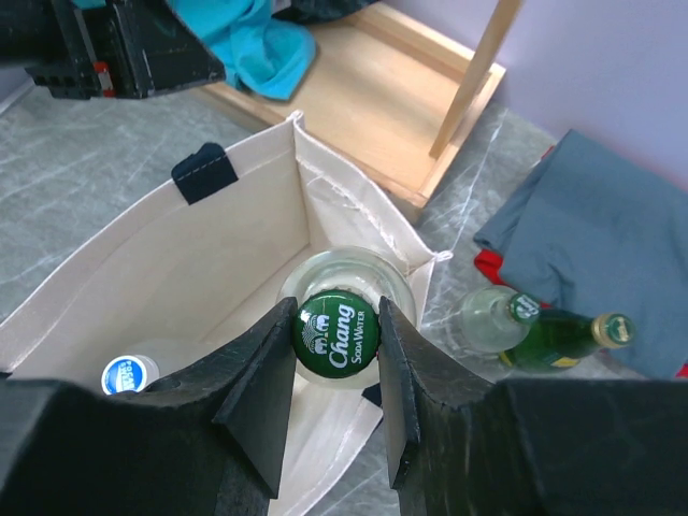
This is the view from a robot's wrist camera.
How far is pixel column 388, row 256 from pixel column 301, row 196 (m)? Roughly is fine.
0.13
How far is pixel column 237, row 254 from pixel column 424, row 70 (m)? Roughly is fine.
0.39
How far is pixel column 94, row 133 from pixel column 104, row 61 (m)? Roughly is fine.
0.35
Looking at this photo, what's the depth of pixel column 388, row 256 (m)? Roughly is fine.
0.29
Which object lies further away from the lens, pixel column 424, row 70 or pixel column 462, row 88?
pixel column 424, row 70
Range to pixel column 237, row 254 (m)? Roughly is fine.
0.41
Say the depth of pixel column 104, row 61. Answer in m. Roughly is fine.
0.25
